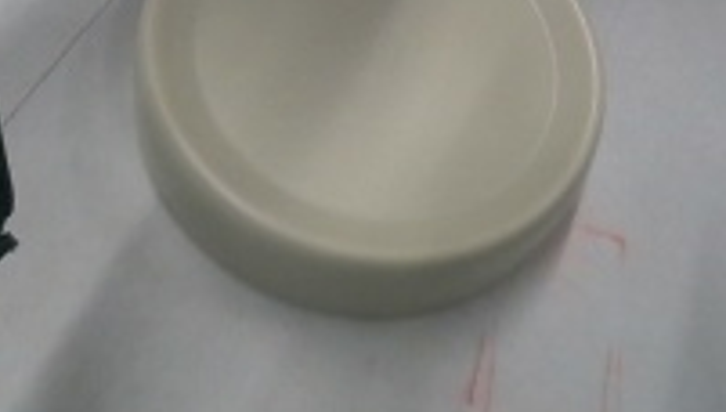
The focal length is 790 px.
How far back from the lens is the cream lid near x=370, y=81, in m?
That's 0.131 meters.
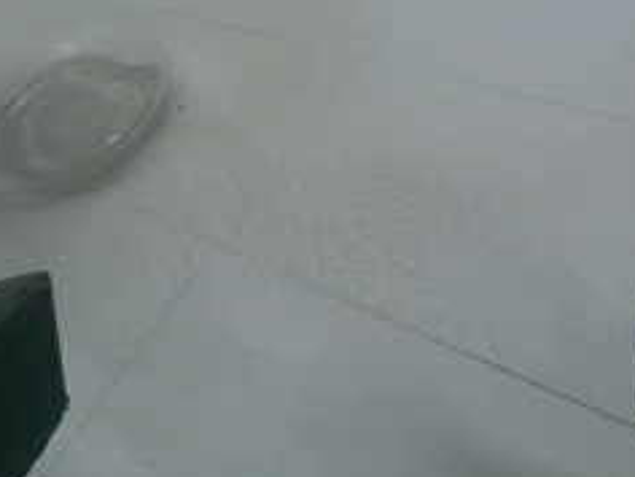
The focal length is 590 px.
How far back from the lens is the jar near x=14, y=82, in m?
That's 0.231 meters.
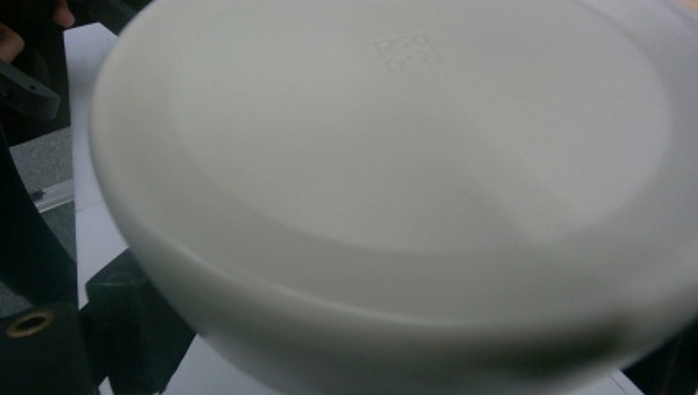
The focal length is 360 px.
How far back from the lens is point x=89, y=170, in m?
That's 0.238 meters.
